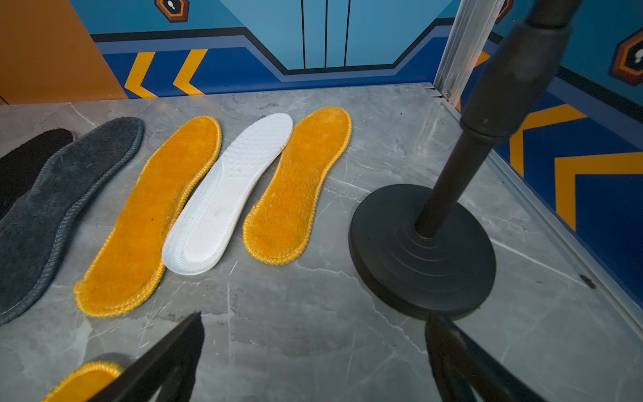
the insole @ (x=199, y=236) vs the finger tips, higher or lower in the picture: higher
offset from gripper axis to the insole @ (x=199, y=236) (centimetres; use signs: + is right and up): -10, -3
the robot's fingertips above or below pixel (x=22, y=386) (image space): above
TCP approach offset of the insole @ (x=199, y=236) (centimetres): 10
